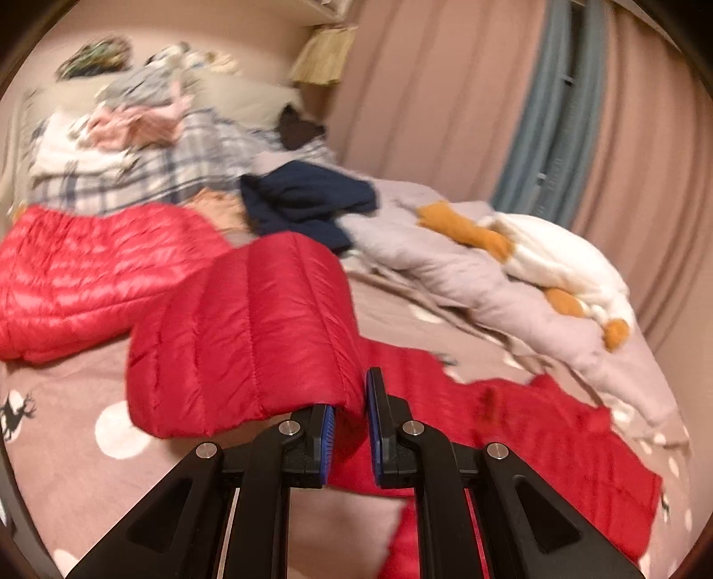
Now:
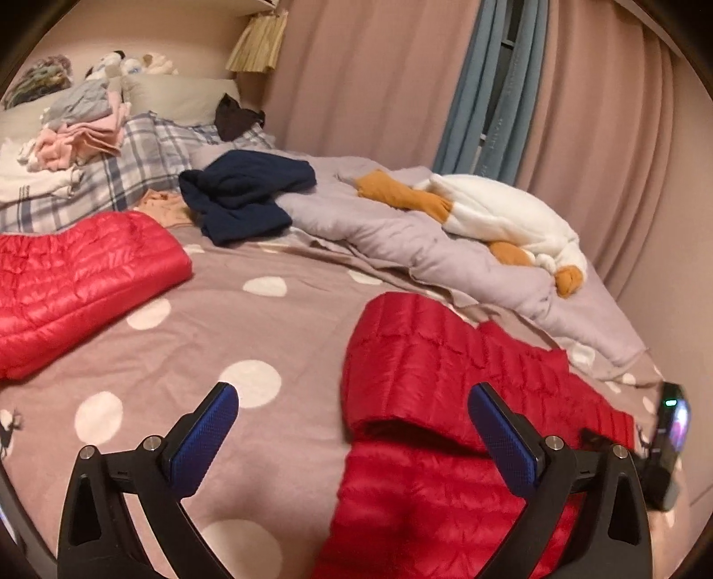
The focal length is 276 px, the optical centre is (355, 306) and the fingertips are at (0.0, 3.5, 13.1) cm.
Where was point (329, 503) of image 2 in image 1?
[375, 554]
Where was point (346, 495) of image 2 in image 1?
[397, 548]
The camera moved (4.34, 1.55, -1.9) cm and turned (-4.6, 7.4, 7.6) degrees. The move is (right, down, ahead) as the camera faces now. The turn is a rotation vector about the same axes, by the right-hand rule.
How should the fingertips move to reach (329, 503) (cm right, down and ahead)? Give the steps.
Same point in image 1: (375, 554)
Lens distortion: too large to triangulate
Estimated depth: about 19.0 cm
Right of the camera: about -2.2 cm
Down from the camera: about 16.7 cm
From the fingertips = (right, down, depth) - fingertips = (-2.2, 16.7, 19.0) - (0.0, 3.5, 13.1) = (-2.2, 13.2, 5.9) cm
Would closing now pinch that exact spot? no
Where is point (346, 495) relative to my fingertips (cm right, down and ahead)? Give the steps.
Same point in image 1: (397, 548)
Lens distortion: too large to triangulate
Estimated depth: about 18.6 cm
Right of the camera: about -0.8 cm
Down from the camera: about 15.4 cm
From the fingertips = (right, down, depth) - fingertips = (-0.8, 15.4, 18.6) - (0.0, 3.5, 13.1) = (-0.8, 11.9, 5.5) cm
Would closing now pinch that exact spot? no
